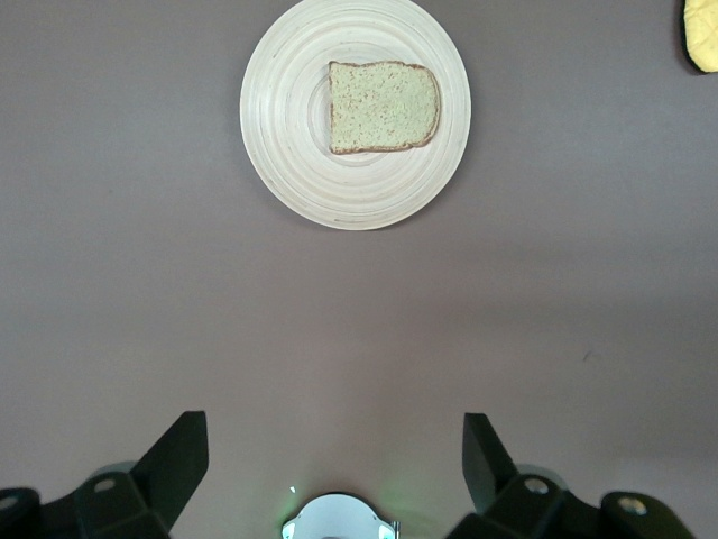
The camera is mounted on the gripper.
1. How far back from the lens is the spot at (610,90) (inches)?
23.1
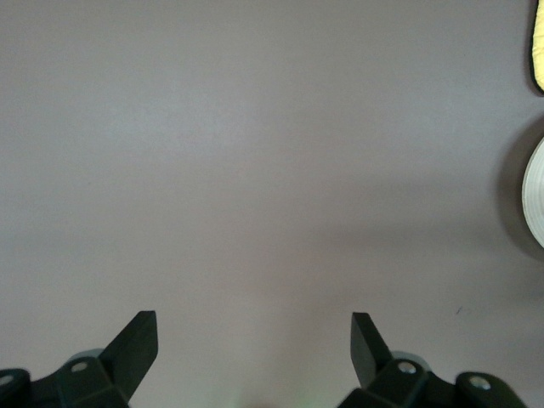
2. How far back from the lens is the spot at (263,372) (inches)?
26.7
